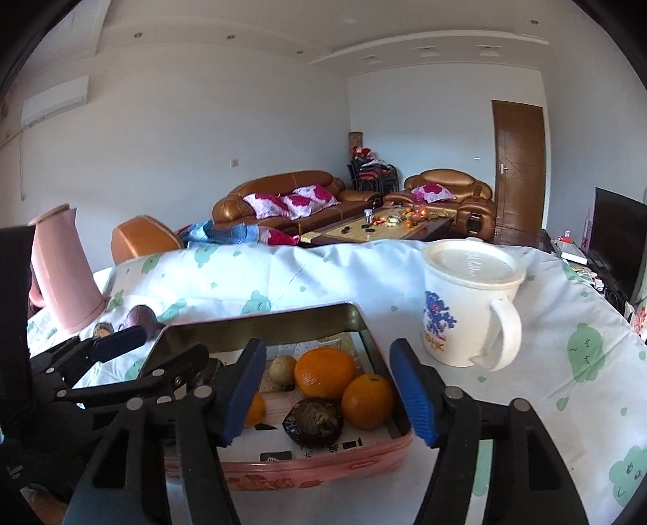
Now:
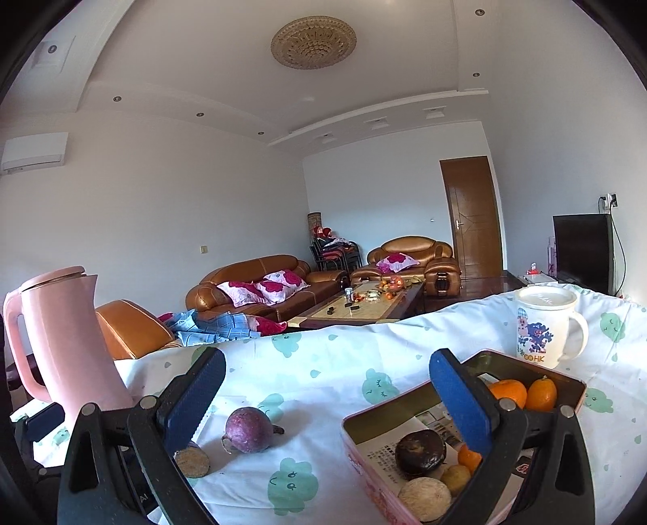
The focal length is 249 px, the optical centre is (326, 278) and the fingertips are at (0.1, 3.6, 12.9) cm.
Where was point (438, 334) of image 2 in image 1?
[336, 270]
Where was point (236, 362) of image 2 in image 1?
[167, 269]
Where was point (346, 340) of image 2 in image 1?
[246, 258]
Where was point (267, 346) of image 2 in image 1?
[190, 257]
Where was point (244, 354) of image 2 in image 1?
[174, 262]
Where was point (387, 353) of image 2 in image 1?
[275, 279]
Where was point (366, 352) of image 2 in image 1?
[258, 273]
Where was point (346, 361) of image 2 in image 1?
[240, 278]
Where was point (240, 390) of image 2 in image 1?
[161, 293]
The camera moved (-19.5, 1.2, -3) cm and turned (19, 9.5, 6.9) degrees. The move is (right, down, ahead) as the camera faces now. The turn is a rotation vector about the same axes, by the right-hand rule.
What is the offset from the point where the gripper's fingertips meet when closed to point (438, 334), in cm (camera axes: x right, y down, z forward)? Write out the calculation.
Same point in image 1: (336, 270)
Lens distortion: too large to triangulate
Depth ~ 32.6 cm
Right of the camera ~ 16.2 cm
Down from the camera ~ 8.2 cm
From the fingertips = (right, down, depth) - fingertips = (16.2, 8.2, 32.6) - (0.1, 3.6, 12.9) = (16.1, 4.6, 19.7) cm
Would closing now pinch that exact spot? no
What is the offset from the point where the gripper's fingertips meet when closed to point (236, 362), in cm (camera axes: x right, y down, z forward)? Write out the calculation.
Same point in image 1: (167, 269)
Lens distortion: too large to triangulate
Depth ~ 32.9 cm
Right of the camera ~ -13.0 cm
Down from the camera ~ 12.2 cm
From the fingertips = (right, down, depth) - fingertips = (-13.0, 12.2, 32.9) - (0.1, 3.6, 12.9) = (-13.1, 8.6, 20.0) cm
Would closing now pinch that exact spot? no
